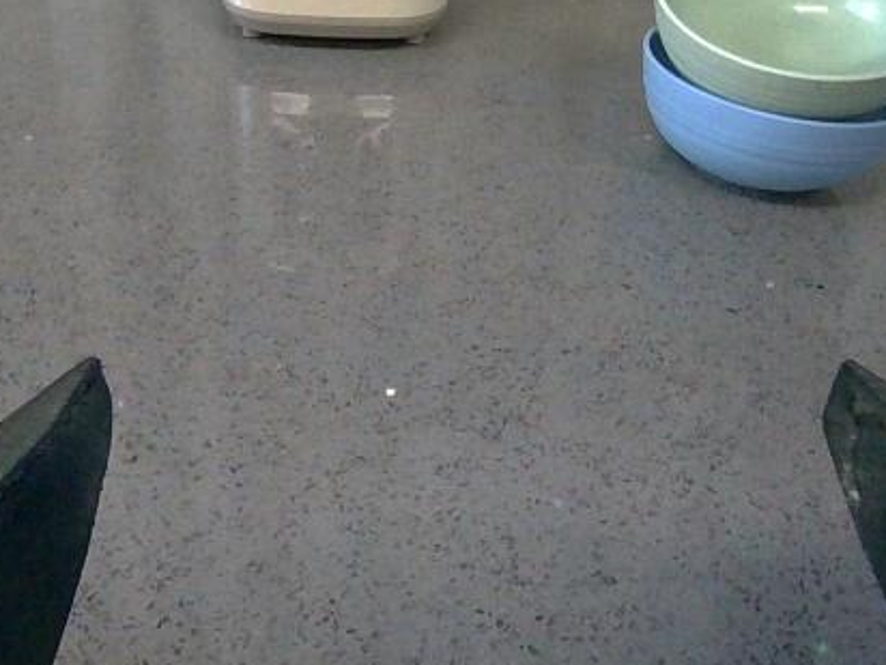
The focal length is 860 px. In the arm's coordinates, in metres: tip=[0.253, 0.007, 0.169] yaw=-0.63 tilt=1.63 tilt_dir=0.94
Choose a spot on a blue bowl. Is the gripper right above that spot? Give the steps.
Blue bowl: pixel (768, 138)
Going straight down, the gripper lands: below the picture
Offset right in the picture: about 0.164 m
Offset up in the picture: about 0.268 m
Picture right, in the arm's axes = (cos(yaw), sin(yaw)) = (cos(-0.63), sin(-0.63)) = (0.808, -0.589)
Picture up, in the arm's axes = (-sin(yaw), cos(yaw)) = (0.589, 0.808)
Move = offset right * picture right + offset up * picture up = 0.164 * (0.808, -0.589) + 0.268 * (0.589, 0.808) = (0.290, 0.120) m
New position = tip + move = (0.253, 0.007) + (0.290, 0.120) = (0.543, 0.127) m
Length of the move = sqrt(0.290^2 + 0.120^2) = 0.314 m
Lined up (within 0.02 m)? 0.314 >= 0.02, so no
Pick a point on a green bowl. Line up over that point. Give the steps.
Green bowl: pixel (779, 5)
Going straight down, the gripper lands: below the picture
Offset right in the picture: about 0.202 m
Offset up in the picture: about 0.368 m
Picture right, in the arm's axes = (cos(yaw), sin(yaw)) = (cos(-0.63), sin(-0.63)) = (0.808, -0.589)
Picture up, in the arm's axes = (-sin(yaw), cos(yaw)) = (0.589, 0.808)
Move = offset right * picture right + offset up * picture up = 0.202 * (0.808, -0.589) + 0.368 * (0.589, 0.808) = (0.380, 0.178) m
New position = tip + move = (0.253, 0.007) + (0.380, 0.178) = (0.633, 0.185) m
Length of the move = sqrt(0.380^2 + 0.178^2) = 0.420 m
Lined up before the move (within 0.02 m)? 0.420 >= 0.02, so no
